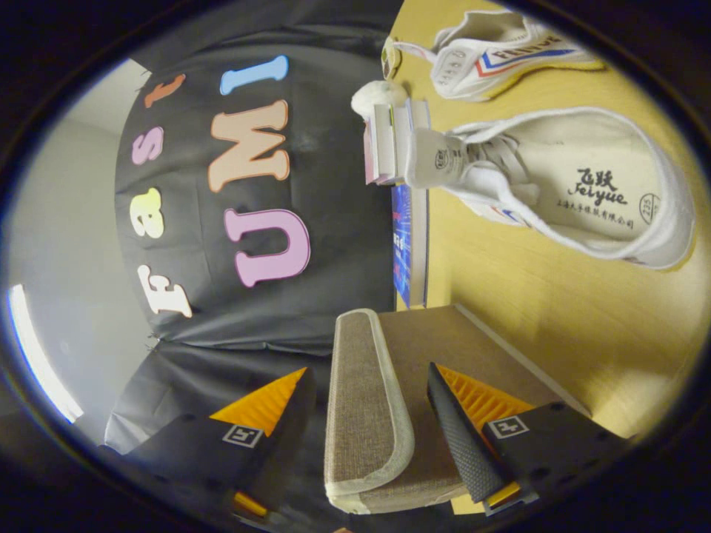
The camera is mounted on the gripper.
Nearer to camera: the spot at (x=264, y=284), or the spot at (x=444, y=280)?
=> The spot at (x=444, y=280)
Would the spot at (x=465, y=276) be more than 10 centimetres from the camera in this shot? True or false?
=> True
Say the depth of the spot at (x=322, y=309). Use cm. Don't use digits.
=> Ninety-three centimetres
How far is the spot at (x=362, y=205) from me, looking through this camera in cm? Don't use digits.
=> Eighty centimetres
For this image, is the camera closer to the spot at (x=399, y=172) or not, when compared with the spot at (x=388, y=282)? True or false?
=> True
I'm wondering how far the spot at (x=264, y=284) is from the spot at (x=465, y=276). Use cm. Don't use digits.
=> Seventy-eight centimetres
